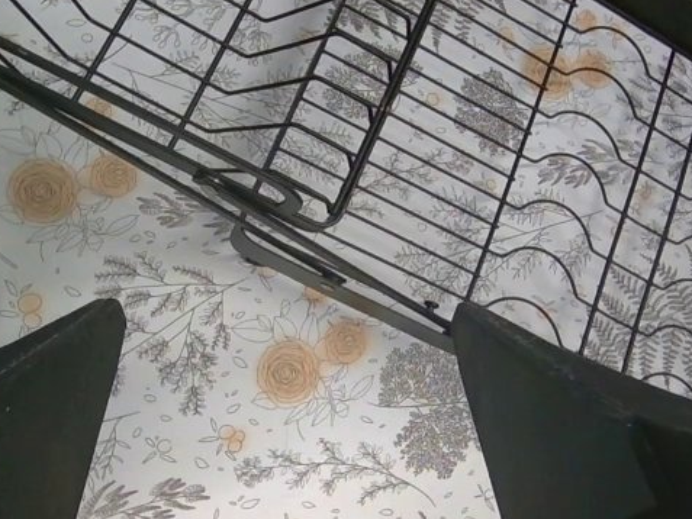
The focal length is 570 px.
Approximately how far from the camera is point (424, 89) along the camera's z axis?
39.8 centimetres

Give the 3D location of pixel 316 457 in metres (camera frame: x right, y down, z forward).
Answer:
(-0.018, 0.122, 0.354)

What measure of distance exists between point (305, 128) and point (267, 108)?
2.8 centimetres

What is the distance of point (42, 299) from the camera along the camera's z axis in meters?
0.311

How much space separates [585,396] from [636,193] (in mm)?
406

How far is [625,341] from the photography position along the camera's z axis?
432mm

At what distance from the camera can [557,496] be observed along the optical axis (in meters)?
0.098

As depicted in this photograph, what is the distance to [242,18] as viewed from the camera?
1.183 feet

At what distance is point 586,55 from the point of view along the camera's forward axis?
1.455 ft

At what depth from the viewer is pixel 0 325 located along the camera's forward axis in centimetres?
30.3

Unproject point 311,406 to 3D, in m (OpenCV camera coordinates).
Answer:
(-0.022, 0.091, 0.355)

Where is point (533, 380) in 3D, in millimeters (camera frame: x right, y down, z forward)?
(34, 22, 107)

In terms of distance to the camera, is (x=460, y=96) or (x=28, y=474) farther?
(x=460, y=96)

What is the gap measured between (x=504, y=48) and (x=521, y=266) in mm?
159

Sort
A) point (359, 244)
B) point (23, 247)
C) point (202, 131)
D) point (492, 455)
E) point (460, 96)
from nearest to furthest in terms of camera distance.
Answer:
point (492, 455) → point (23, 247) → point (202, 131) → point (359, 244) → point (460, 96)

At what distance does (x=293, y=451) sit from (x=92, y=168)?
210mm

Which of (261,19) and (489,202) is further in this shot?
(489,202)

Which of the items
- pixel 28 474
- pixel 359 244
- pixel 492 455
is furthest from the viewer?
pixel 359 244

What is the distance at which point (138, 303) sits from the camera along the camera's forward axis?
327 millimetres

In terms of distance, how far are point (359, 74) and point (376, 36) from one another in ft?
0.103

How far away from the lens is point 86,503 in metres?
0.310

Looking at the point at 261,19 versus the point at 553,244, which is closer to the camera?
the point at 261,19

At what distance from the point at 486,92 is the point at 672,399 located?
1.165ft
